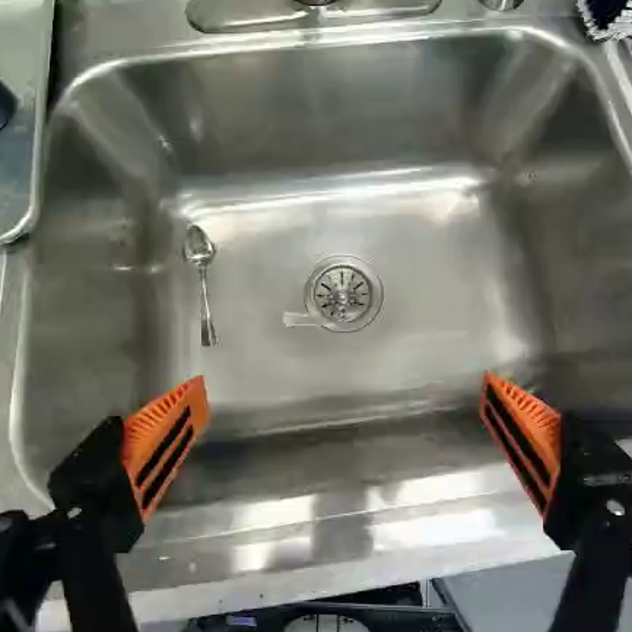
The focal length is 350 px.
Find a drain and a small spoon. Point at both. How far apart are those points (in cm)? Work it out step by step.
Drain: at (342, 295), depth: about 50.2 cm
Small spoon: at (206, 279), depth: about 49.7 cm
Gap in the image plane: about 19.4 cm
Depth gap = 50.2 - 49.7 = 0.5 cm
Straight-line distance = sqrt(gap in the image plane^2 + depth gap^2) = sqrt(19.4^2 + 0.5^2) = 19.4 cm
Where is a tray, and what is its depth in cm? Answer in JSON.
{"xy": [22, 177], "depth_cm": 29.5}
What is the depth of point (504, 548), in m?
0.244
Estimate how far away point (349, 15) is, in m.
0.346
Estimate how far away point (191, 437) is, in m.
0.168
